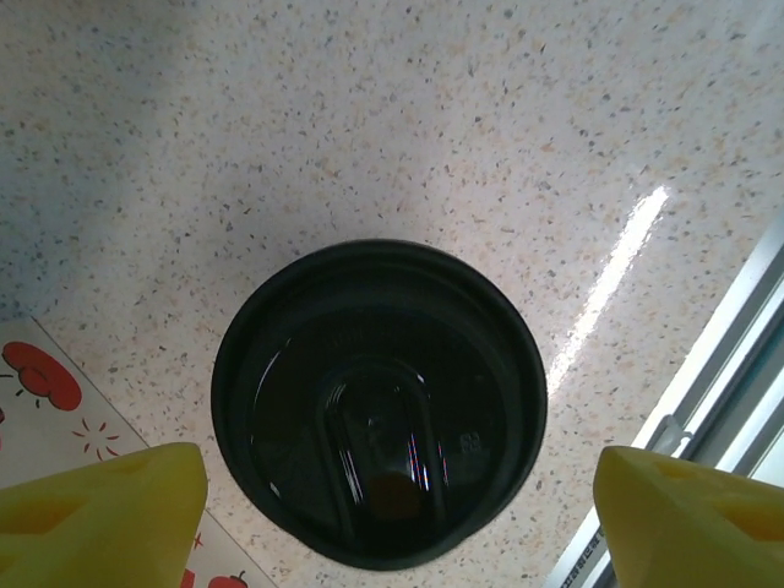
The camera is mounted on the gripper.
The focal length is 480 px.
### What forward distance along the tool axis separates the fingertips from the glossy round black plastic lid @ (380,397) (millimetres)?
23 millimetres along the approach axis.

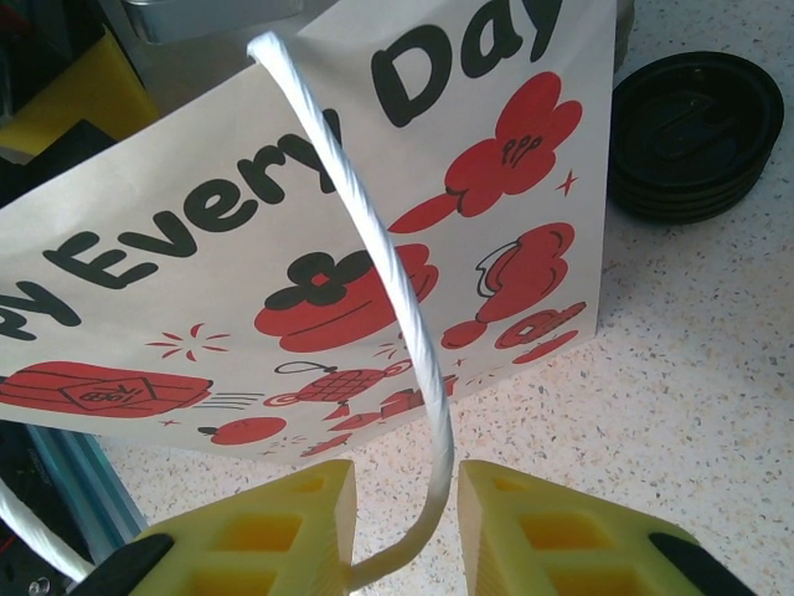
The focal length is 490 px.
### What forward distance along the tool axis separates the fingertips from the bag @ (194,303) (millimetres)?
42 millimetres along the approach axis.

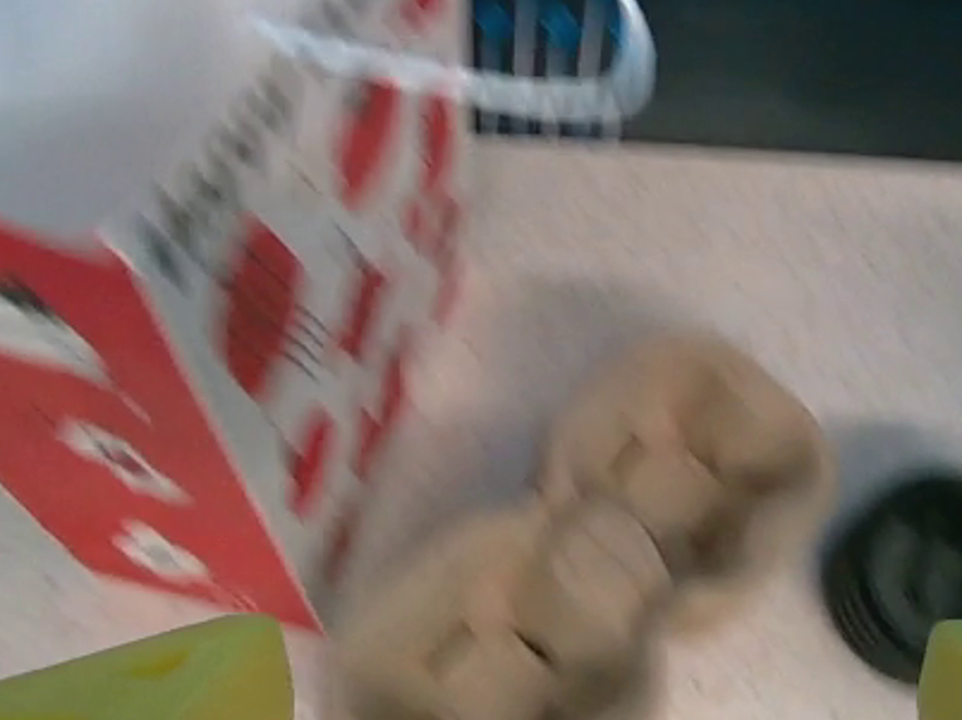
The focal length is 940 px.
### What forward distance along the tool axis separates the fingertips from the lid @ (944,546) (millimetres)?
253 millimetres along the approach axis.

